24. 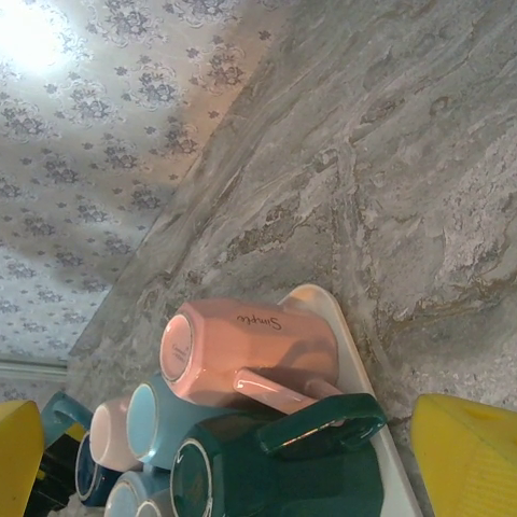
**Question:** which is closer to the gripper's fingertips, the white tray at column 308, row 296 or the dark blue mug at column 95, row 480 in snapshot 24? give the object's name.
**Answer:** white tray

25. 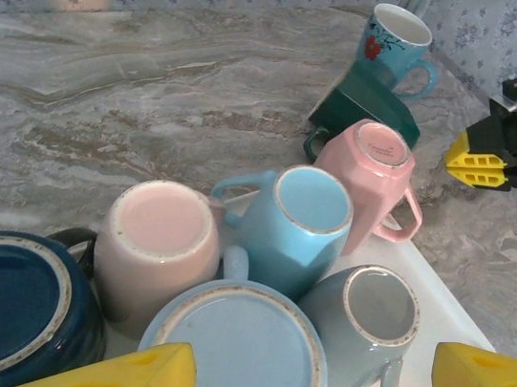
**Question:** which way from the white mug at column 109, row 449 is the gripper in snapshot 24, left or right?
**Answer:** right

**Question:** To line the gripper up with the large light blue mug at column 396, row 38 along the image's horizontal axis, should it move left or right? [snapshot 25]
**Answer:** right

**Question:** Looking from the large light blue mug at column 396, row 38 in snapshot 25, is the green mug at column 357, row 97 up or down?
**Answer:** down

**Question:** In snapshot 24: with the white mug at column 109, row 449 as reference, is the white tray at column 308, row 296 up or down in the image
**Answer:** up

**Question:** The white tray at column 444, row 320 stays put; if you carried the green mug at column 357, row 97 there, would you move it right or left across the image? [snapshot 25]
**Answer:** right

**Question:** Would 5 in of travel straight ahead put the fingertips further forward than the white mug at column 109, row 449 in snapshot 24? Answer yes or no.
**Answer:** No.

